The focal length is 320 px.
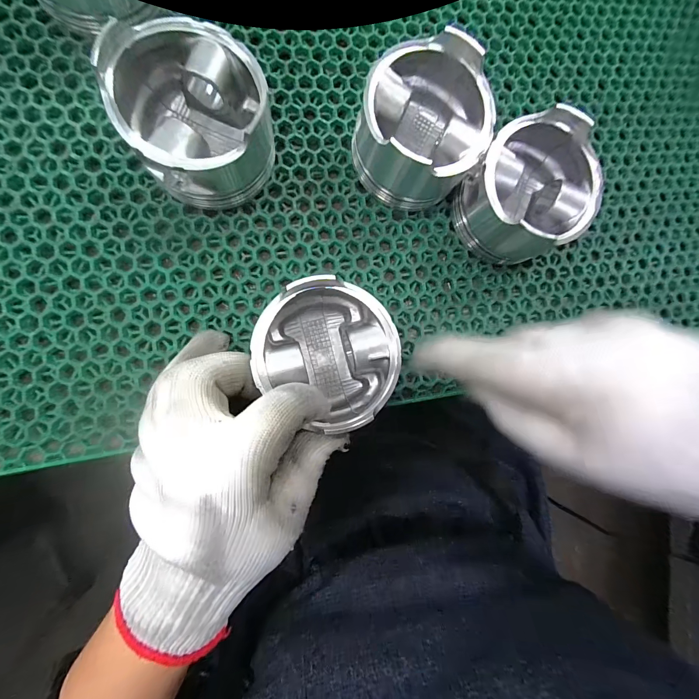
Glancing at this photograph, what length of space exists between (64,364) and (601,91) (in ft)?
1.404

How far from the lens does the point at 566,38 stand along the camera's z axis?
25.2cm

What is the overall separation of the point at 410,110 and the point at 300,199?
9.5 centimetres

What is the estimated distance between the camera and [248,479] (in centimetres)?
13.7

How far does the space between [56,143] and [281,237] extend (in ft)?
0.465

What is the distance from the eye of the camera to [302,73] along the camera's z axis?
22.0 cm

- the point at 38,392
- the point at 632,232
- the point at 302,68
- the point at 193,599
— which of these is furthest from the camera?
the point at 632,232

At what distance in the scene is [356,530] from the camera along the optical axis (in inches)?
10.32

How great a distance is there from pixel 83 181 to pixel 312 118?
0.149 metres

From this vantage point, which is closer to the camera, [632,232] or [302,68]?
[302,68]

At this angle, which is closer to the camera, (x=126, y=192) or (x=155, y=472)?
(x=155, y=472)

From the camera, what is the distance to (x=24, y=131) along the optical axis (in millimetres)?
191

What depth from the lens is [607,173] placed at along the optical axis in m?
0.253

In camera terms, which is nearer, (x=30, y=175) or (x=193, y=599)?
(x=193, y=599)

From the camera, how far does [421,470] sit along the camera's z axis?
1.020ft

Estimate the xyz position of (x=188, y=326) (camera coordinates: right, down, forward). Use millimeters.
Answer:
(-102, -14, 203)

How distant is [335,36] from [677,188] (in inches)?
11.44

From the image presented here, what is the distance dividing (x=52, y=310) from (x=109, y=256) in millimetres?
45

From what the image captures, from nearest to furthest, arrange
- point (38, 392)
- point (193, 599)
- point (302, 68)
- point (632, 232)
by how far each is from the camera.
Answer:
point (193, 599) → point (38, 392) → point (302, 68) → point (632, 232)

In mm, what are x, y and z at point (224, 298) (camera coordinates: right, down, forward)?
(-80, -33, 206)

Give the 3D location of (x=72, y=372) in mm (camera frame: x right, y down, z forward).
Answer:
(-163, 13, 190)

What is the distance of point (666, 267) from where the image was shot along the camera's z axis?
256mm

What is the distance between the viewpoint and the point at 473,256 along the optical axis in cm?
23.3
